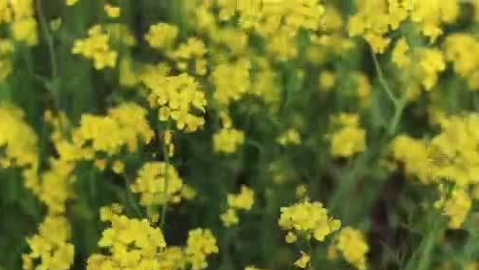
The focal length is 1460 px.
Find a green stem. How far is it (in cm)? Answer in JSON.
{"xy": [165, 176], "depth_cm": 102.6}
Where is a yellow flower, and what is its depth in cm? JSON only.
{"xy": [178, 100], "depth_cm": 101.8}
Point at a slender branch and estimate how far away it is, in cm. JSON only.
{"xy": [390, 95], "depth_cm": 111.5}
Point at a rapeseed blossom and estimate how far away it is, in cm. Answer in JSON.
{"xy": [307, 220], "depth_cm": 103.0}
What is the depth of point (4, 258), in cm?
112.5
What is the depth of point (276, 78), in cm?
116.0
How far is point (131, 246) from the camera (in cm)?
99.4
